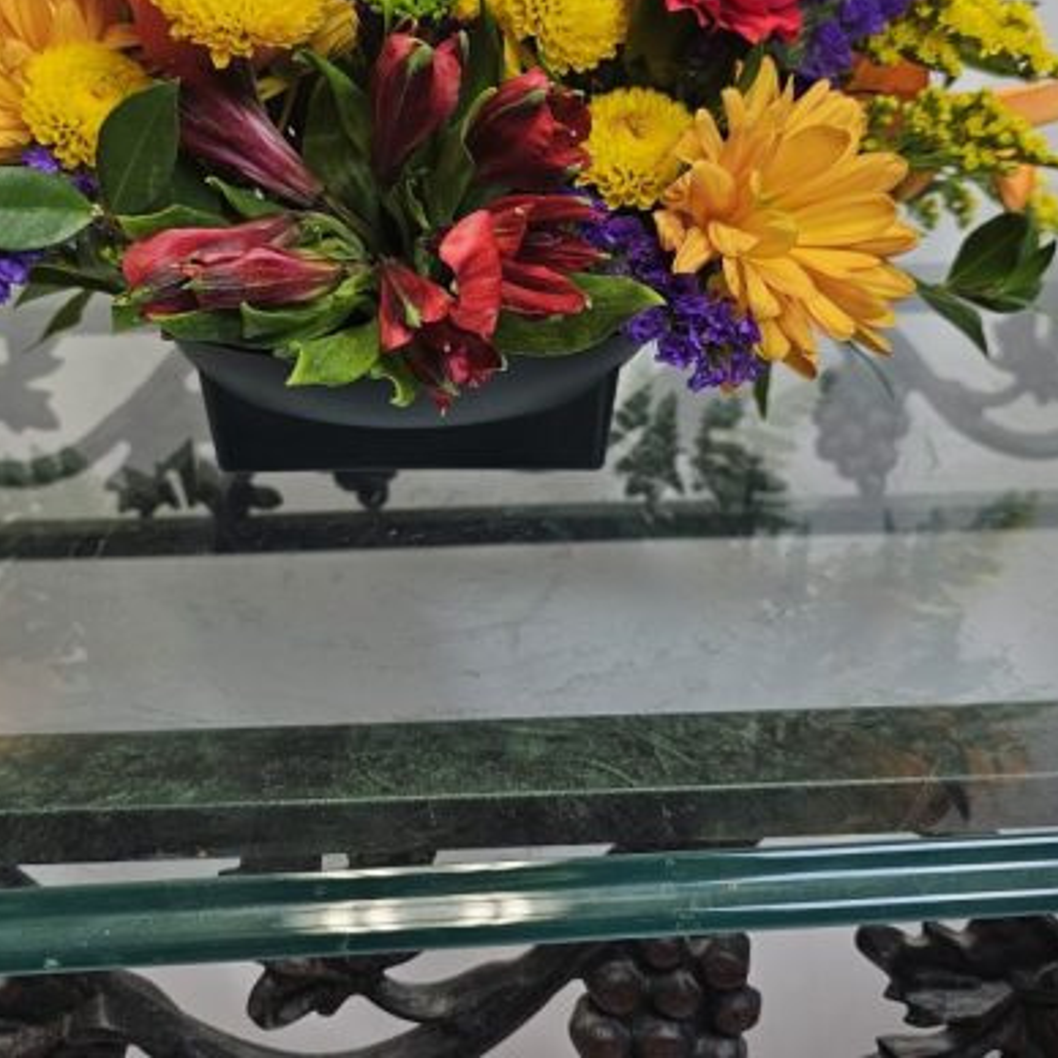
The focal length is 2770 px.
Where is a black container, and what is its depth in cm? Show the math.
Location: (410, 434)
Edges: (214, 418), (612, 413)
Apparent size = sqrt((612 - 214)^2 + (418 - 413)^2) = 398 px
Actual size ≈ 12.8 cm
Distance = focal length * actual size / apparent size = 2770 * 12.8 / 398 = 89.1 cm
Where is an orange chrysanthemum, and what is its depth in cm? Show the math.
Location: (792, 216)
Edges: (732, 88), (871, 347)
Apparent size = sqrt((871 - 732)^2 + (347 - 88)^2) = 294 px
Actual size ≈ 8.0 cm
Distance = focal length * actual size / apparent size = 2770 * 8.0 / 294 = 75.4 cm
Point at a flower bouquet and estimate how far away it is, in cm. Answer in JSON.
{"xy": [432, 66], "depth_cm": 73.4}
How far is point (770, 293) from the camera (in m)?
0.747
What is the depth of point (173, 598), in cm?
87.4
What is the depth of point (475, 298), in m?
0.725
